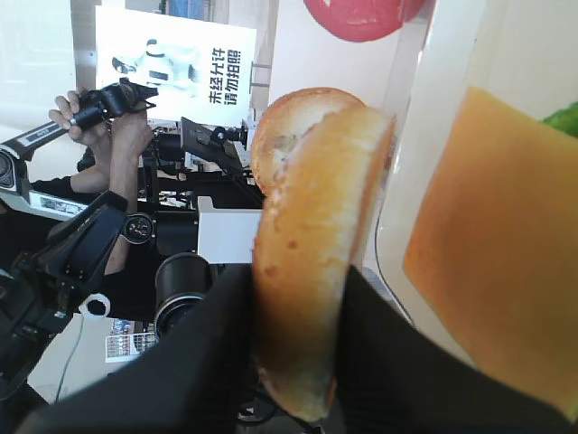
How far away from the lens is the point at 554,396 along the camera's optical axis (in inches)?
5.05

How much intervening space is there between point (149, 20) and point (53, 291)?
2829mm

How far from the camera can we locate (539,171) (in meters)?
0.133

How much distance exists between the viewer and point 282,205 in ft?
0.336

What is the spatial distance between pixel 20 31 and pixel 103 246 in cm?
320.4

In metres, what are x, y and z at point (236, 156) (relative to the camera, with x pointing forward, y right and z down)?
(1.316, -0.166, -0.138)

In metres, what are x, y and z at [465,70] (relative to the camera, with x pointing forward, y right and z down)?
(0.240, 0.094, -0.072)

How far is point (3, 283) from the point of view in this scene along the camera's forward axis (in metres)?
0.404

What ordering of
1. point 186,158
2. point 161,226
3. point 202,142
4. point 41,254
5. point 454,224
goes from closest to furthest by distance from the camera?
point 454,224, point 41,254, point 161,226, point 202,142, point 186,158

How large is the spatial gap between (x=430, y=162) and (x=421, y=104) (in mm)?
36

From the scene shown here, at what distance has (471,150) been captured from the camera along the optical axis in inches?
6.28

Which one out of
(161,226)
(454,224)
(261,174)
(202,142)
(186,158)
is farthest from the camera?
(186,158)

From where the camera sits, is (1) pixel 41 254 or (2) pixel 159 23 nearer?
(1) pixel 41 254

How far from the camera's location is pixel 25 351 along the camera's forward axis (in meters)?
0.400

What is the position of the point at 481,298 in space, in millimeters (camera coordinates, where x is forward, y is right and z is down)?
(154, 66, 33)

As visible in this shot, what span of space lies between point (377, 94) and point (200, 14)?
10.130 ft

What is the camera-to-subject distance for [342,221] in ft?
0.320

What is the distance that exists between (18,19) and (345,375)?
3.534 meters

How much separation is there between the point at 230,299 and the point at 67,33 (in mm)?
3444

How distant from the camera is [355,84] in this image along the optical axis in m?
0.397

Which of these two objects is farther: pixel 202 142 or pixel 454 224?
pixel 202 142

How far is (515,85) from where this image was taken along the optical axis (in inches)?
8.12

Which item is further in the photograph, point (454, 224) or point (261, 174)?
point (261, 174)
